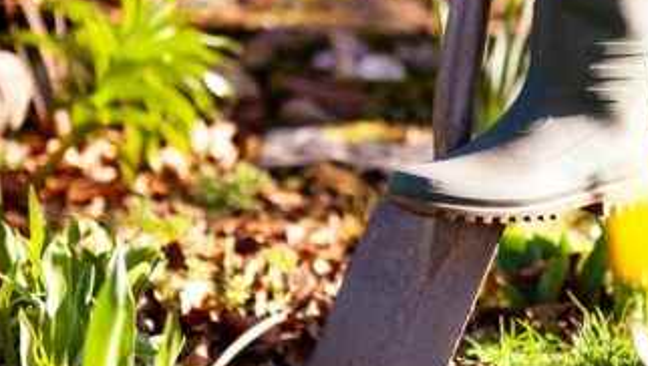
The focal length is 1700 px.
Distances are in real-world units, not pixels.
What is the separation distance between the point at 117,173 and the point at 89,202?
0.16 meters

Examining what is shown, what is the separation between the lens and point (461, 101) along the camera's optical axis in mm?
2389

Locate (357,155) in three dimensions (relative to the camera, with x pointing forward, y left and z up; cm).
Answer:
(360, -7, 6)

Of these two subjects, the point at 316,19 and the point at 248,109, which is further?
the point at 316,19

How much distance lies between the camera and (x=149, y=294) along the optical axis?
261cm

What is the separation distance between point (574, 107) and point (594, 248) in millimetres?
402

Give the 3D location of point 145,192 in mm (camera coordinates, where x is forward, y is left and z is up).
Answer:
(3267, 338, -17)

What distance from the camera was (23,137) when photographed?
11.6 ft

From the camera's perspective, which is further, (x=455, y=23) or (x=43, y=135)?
(x=43, y=135)

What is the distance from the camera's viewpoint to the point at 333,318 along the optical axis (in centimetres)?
230

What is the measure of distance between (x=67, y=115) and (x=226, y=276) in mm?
895

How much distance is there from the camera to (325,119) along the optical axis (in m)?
3.91

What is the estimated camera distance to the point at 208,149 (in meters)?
3.54

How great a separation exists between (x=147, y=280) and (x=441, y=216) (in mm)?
486

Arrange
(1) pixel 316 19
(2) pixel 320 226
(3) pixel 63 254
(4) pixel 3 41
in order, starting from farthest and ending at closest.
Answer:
(1) pixel 316 19 → (4) pixel 3 41 → (2) pixel 320 226 → (3) pixel 63 254

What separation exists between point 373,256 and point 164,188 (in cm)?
108

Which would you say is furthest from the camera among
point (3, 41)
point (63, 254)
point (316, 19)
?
point (316, 19)

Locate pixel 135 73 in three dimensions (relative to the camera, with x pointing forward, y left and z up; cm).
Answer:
(330, 36, 21)

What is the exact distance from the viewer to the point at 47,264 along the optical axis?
6.83 ft

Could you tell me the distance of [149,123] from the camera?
3.30m

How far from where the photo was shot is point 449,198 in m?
2.13

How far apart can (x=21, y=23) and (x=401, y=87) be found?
0.94 m
